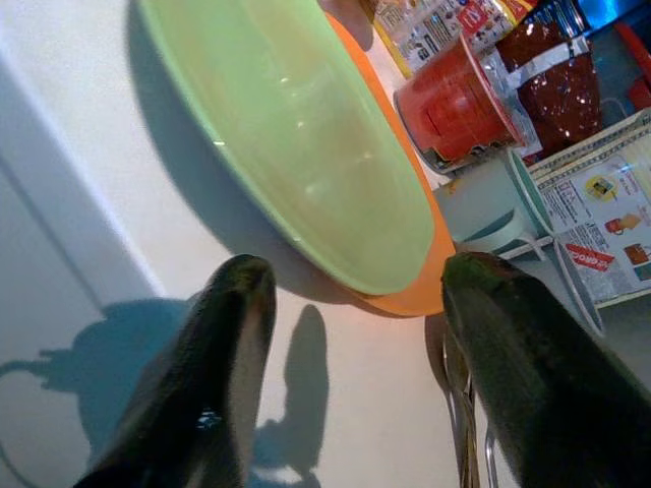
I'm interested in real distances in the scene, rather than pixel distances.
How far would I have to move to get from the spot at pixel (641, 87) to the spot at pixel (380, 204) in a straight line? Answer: The direct distance between the spot at pixel (641, 87) and the spot at pixel (380, 204) works out to 0.391 metres.
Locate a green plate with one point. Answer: (296, 133)
